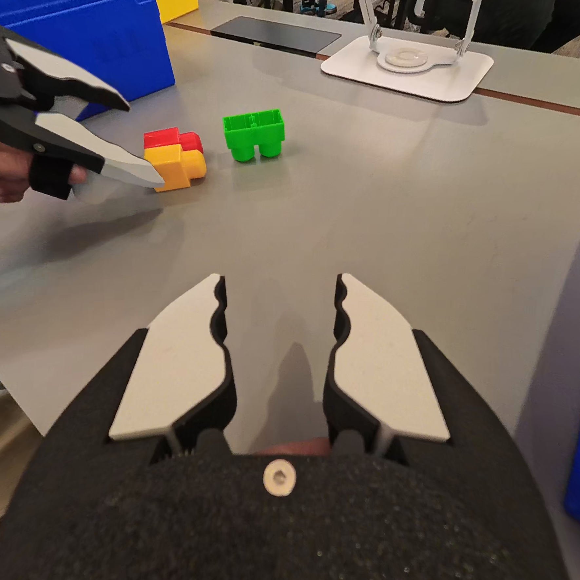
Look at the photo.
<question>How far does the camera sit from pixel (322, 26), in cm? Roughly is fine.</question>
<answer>The depth is 54 centimeters.</answer>
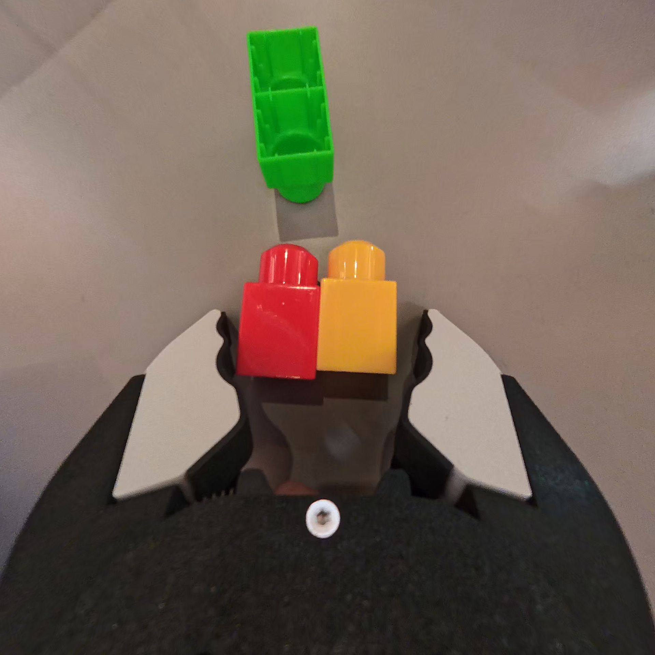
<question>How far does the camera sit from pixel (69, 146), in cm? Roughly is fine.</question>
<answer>The depth is 16 centimeters.</answer>
